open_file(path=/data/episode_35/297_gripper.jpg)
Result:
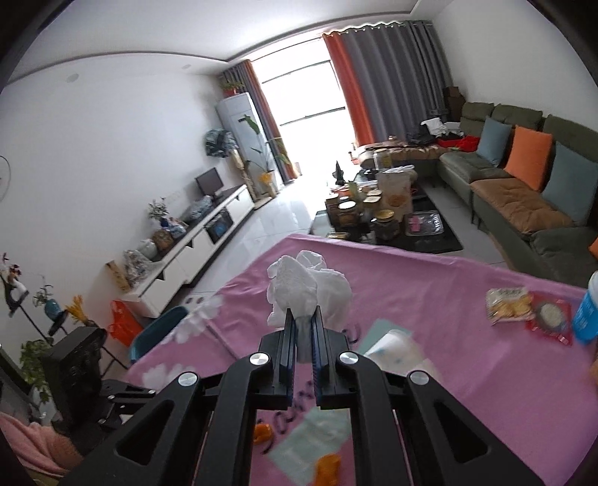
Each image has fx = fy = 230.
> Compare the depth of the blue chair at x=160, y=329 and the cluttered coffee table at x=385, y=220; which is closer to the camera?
the blue chair
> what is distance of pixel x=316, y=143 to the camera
3.58 m
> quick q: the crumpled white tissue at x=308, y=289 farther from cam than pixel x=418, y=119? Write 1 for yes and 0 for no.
0
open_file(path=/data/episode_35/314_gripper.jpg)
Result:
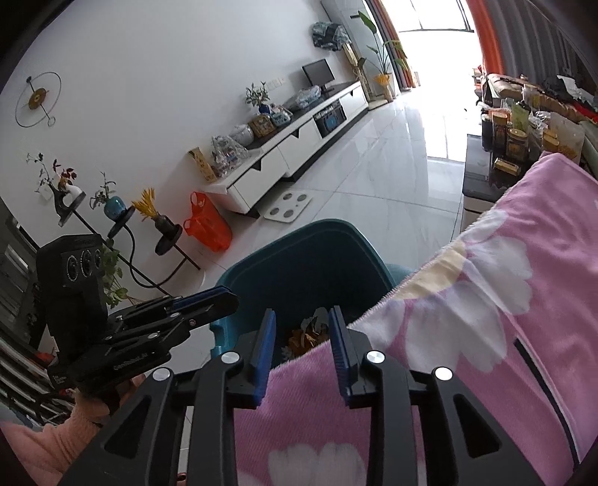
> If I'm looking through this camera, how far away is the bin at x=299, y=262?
0.30 m
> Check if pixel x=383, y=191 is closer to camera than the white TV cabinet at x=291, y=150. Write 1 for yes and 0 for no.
1
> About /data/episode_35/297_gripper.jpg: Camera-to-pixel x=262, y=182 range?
3.27 m
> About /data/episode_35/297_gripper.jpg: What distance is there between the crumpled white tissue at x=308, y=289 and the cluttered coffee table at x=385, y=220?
0.85 m
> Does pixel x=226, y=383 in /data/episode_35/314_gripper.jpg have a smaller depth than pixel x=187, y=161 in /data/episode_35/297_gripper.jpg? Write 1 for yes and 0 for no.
1
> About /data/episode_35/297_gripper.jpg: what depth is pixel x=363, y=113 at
2.83 m
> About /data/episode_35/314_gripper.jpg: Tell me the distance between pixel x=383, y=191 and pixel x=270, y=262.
1.20 m
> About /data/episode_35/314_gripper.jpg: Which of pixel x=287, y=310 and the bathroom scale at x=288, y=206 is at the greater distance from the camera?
the bathroom scale at x=288, y=206
